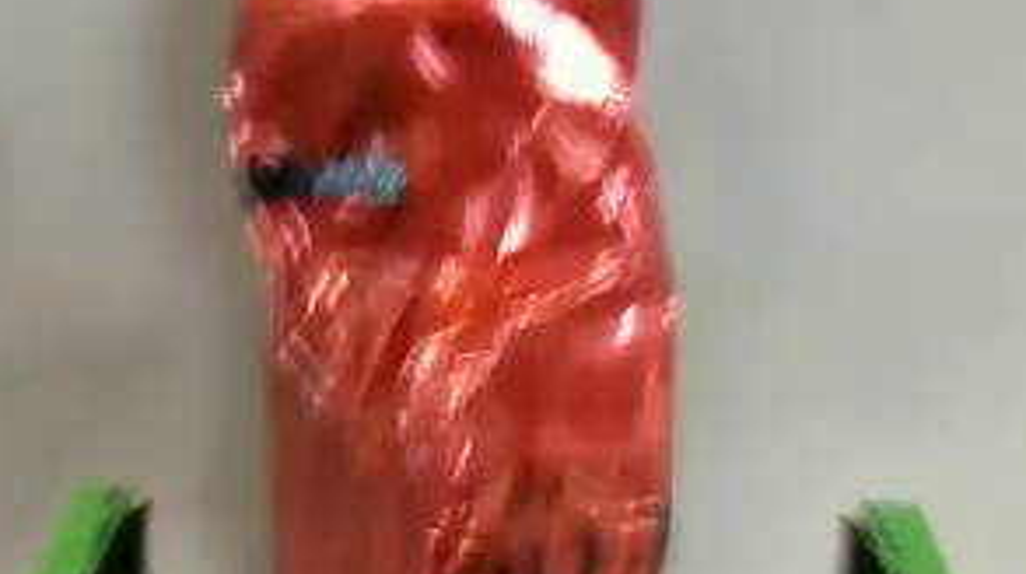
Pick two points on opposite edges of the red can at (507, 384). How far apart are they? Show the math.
Physical span ~ 5.1 cm
Opposite edges: (271, 409), (675, 367)
Span in the image = sqrt((675 - 271)**2 + (409 - 367)**2) = 406 px
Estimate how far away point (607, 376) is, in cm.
15.1
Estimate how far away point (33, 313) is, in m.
0.176
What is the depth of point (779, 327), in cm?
21.2
